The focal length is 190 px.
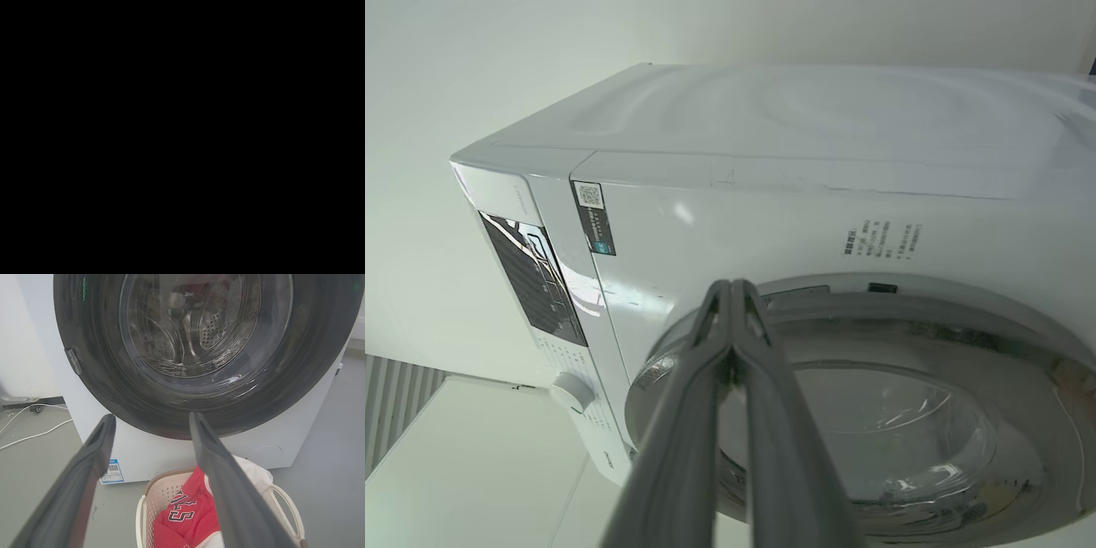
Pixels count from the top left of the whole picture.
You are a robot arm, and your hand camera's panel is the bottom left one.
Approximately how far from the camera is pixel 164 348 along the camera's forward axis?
1.261 feet

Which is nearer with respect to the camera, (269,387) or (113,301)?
(113,301)

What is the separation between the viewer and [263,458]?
58.5cm

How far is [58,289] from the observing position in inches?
9.60

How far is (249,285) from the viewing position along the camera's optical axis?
340 millimetres

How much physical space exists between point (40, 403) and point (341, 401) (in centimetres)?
159.5

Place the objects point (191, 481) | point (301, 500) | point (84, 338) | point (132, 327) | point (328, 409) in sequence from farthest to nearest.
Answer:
point (328, 409) → point (301, 500) → point (191, 481) → point (132, 327) → point (84, 338)

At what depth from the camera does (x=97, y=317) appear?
0.936 ft

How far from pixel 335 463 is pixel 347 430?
21.9cm

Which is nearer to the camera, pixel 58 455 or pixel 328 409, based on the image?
pixel 58 455

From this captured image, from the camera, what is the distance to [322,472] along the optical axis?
0.645m

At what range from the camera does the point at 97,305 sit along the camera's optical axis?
0.903 ft

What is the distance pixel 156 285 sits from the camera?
31.2cm

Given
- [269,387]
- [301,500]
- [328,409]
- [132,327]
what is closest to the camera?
[132,327]

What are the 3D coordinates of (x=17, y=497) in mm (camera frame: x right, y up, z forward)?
(-559, -297, 565)

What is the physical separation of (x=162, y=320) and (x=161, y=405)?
167 mm

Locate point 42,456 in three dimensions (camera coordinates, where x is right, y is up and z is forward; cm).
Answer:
(-58.0, -19.2, 70.8)

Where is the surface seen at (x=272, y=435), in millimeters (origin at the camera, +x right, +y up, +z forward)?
(241, -65, 528)

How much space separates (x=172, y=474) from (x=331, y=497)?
483 mm

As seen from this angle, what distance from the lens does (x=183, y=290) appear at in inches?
12.93

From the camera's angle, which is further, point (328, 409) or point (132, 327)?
point (328, 409)

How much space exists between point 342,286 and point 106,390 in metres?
0.426

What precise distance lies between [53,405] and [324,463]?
1.295 metres
